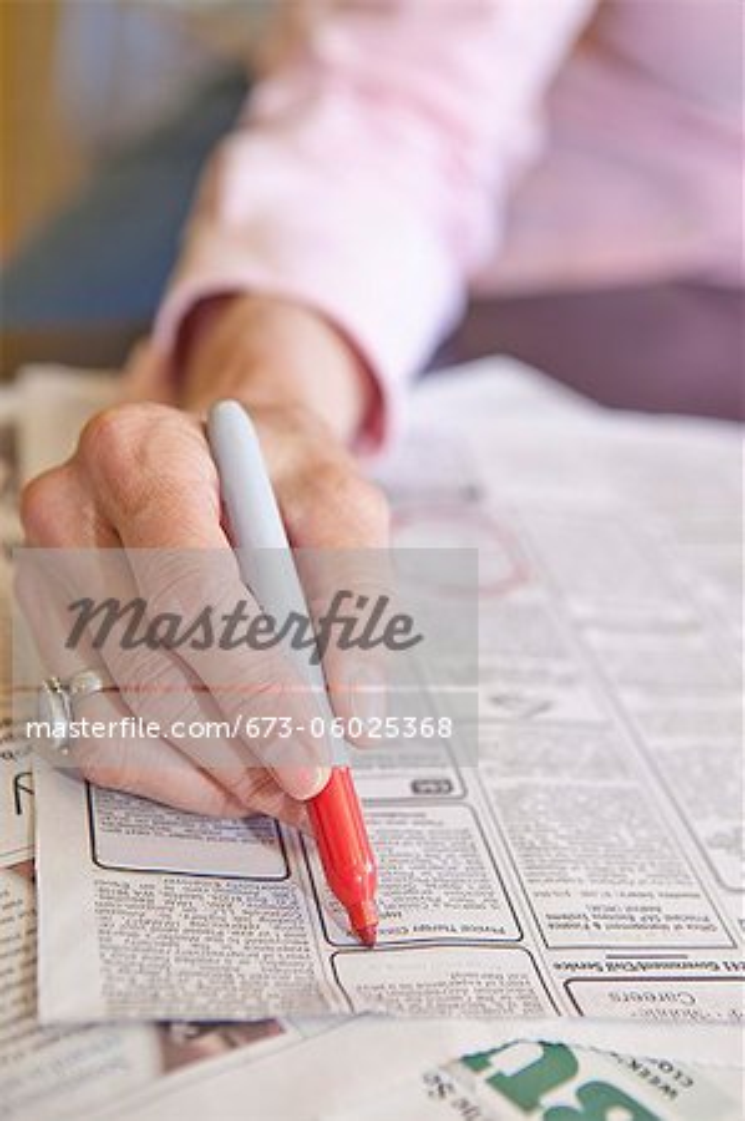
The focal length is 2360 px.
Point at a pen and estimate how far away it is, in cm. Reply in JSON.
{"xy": [282, 601], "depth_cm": 50.8}
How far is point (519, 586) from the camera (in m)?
0.62
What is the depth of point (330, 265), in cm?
70.0
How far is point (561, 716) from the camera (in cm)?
56.7
